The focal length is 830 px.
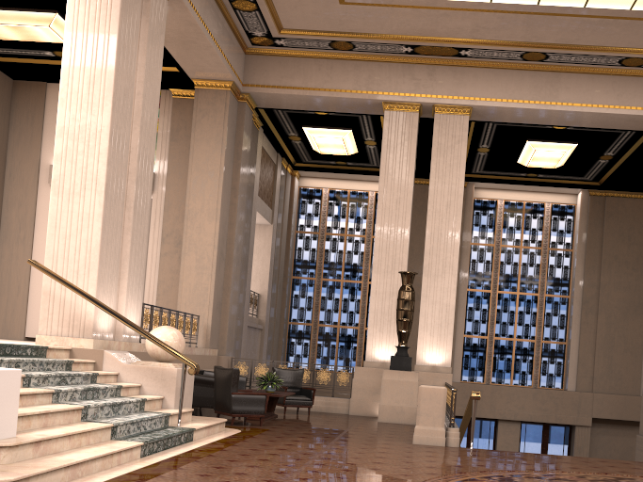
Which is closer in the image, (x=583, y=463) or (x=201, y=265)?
(x=583, y=463)

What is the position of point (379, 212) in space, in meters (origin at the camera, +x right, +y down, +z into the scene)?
(1.19, -0.57, 16.92)

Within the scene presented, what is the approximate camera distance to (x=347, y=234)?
80.0 feet

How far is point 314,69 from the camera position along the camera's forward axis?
56.9 feet

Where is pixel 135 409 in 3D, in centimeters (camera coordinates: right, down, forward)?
(-210, 190, 935)

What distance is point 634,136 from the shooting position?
60.4ft

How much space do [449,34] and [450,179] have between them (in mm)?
2751

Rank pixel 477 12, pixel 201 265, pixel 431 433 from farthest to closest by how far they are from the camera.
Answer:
pixel 201 265
pixel 477 12
pixel 431 433

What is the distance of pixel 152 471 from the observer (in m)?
7.01

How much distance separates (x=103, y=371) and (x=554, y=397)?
49.2ft

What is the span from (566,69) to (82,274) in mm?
10615

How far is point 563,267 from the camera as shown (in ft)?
77.1

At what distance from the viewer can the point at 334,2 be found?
15.2 meters

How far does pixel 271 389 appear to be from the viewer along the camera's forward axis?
1362cm

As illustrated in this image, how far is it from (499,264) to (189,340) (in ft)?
36.8

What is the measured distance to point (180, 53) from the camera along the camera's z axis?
51.3 feet

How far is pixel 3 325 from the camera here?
1750 cm

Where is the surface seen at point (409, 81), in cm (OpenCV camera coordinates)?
(179, -318, 1707)

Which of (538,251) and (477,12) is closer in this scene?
(477,12)

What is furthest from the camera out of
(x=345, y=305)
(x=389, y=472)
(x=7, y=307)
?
(x=345, y=305)

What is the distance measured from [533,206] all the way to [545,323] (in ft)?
11.1

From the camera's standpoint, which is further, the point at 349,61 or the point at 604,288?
the point at 604,288

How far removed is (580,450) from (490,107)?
408 inches
